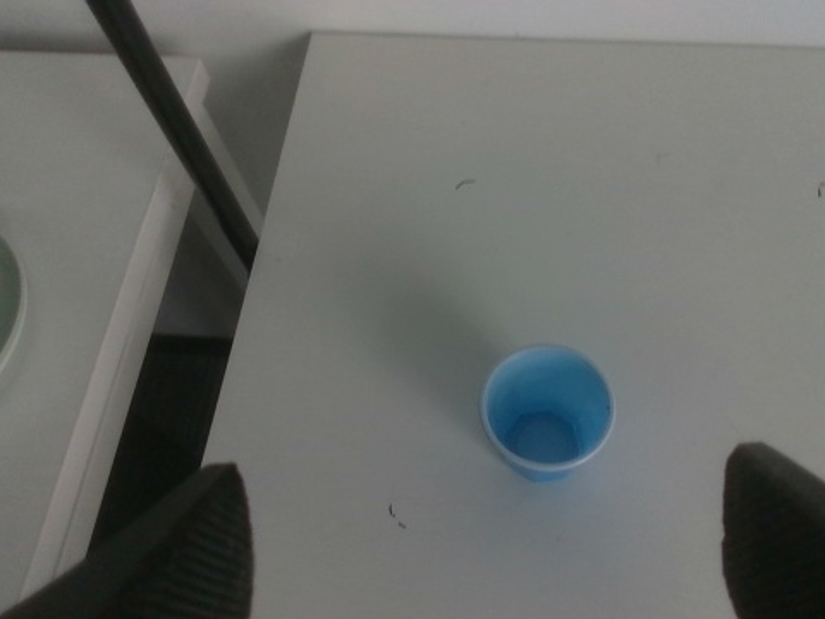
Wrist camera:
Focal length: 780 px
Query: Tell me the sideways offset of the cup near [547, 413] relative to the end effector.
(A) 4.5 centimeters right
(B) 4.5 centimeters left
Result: (A)
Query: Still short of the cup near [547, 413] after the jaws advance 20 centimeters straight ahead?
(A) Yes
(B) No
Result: (A)
